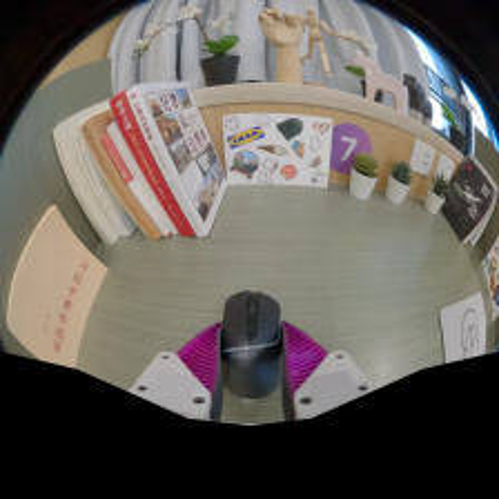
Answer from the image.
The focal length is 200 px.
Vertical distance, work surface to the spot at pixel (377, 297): 0 mm
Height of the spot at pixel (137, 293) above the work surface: 0 mm
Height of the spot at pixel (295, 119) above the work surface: 134 mm
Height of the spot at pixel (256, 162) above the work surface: 47 mm
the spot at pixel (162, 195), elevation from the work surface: 80 mm
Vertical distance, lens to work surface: 204 mm
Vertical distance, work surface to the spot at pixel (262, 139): 94 mm
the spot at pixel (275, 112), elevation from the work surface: 148 mm
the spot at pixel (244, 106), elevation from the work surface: 161 mm
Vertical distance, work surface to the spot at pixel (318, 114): 151 mm
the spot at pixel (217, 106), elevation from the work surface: 166 mm
